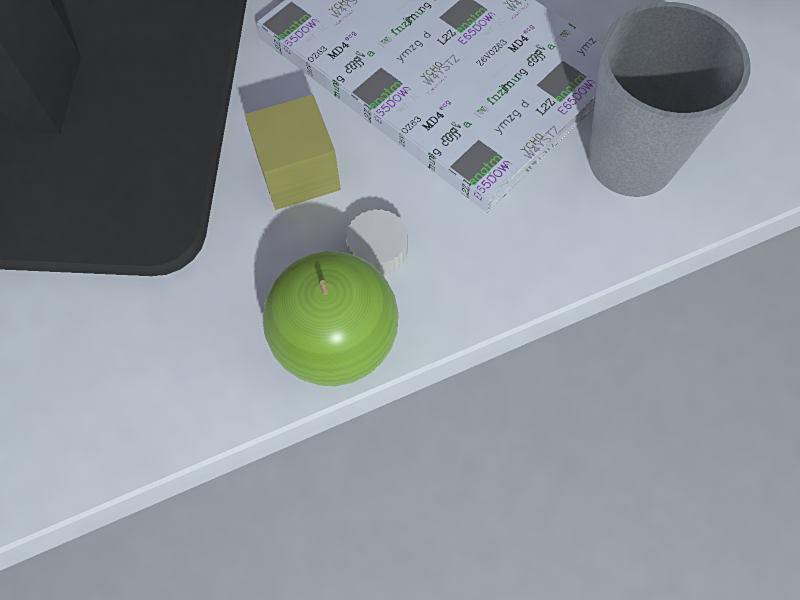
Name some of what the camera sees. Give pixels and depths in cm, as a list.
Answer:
- book [449, 78]: 47.5 cm
- cup [665, 77]: 43.8 cm

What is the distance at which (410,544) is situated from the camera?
1024 millimetres

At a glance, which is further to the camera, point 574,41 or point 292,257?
point 574,41

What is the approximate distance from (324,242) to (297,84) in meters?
0.109

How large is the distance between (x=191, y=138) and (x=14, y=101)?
3.67 inches

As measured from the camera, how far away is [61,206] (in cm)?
44.7

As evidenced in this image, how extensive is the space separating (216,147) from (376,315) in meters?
0.159

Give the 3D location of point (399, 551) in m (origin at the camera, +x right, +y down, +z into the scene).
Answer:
(-0.001, 0.312, 1.021)

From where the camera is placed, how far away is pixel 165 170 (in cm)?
45.6

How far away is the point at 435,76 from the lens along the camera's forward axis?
0.475 meters

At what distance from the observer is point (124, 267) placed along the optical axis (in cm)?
43.3

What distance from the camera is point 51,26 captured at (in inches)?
17.74

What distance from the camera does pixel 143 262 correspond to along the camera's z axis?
433 mm

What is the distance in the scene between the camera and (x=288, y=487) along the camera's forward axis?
3.461 ft

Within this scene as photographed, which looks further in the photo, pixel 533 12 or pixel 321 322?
pixel 533 12

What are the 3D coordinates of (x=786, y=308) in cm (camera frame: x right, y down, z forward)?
(53.9, 1.2, 114.8)

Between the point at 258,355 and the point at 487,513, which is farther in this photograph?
the point at 487,513

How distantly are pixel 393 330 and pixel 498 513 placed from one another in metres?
0.711
